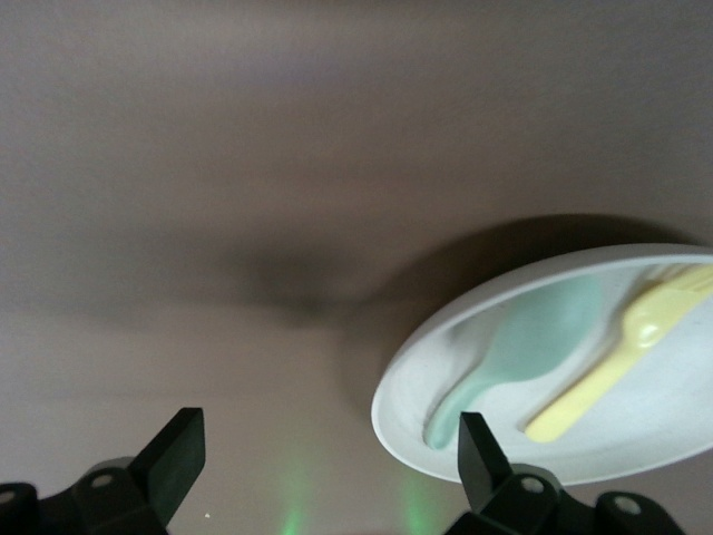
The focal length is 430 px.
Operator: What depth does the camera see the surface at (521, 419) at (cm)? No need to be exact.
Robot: 26 centimetres
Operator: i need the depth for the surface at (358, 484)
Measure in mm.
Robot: 331 millimetres
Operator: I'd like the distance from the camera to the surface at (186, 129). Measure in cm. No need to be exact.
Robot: 13 centimetres
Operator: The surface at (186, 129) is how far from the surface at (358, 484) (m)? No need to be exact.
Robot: 0.29 metres
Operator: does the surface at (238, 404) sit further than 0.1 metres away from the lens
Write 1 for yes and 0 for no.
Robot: 1
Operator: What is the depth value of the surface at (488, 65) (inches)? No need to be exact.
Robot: 5 inches
